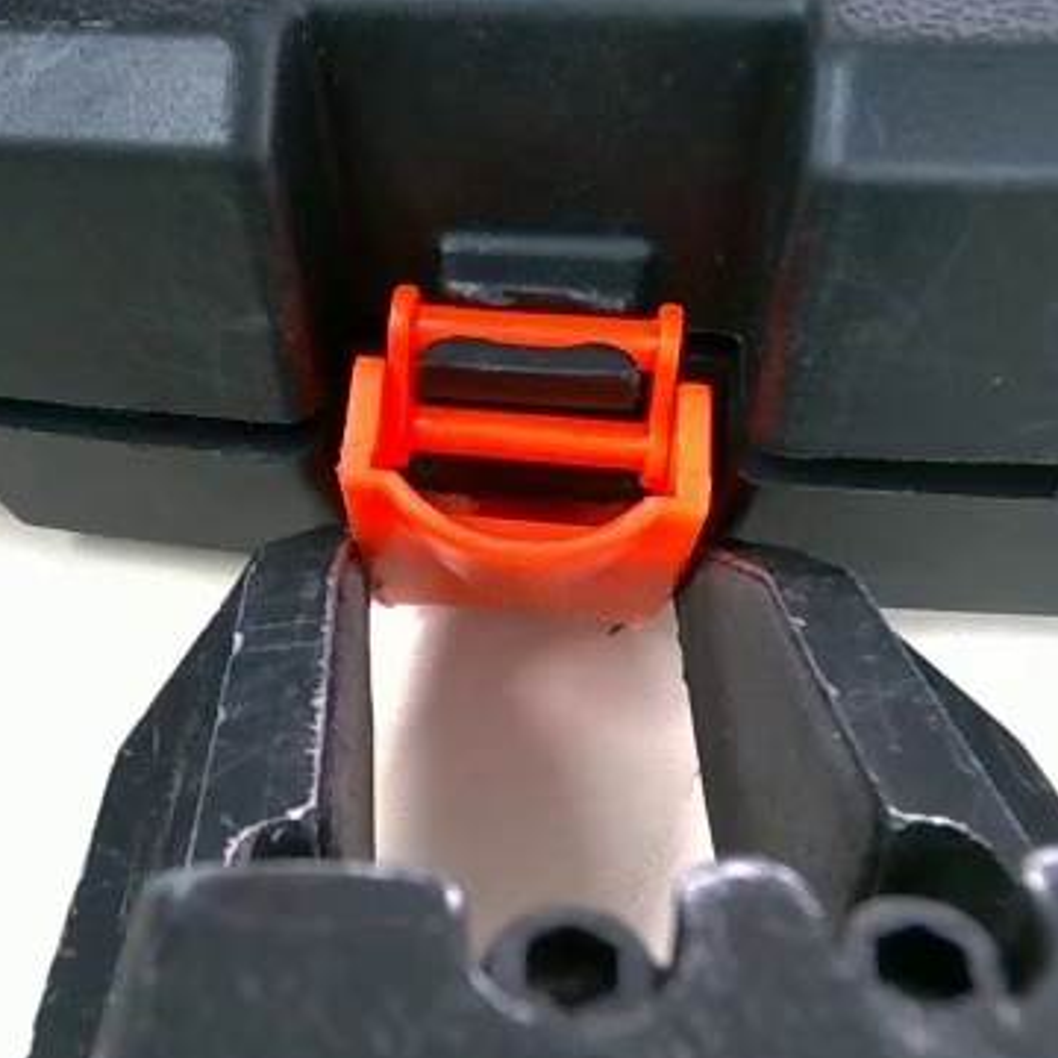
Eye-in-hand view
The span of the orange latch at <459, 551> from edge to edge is 1.1 in.
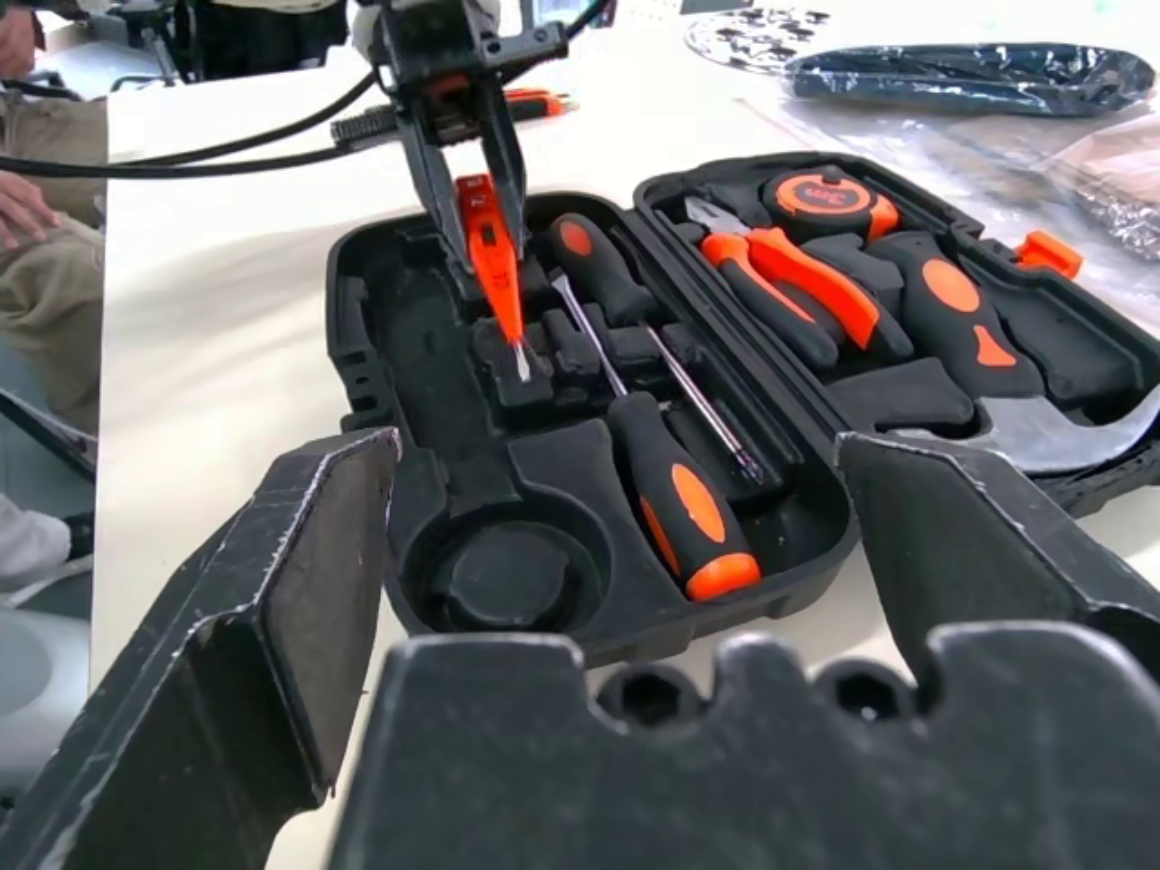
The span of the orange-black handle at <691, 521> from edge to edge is 0.9 in.
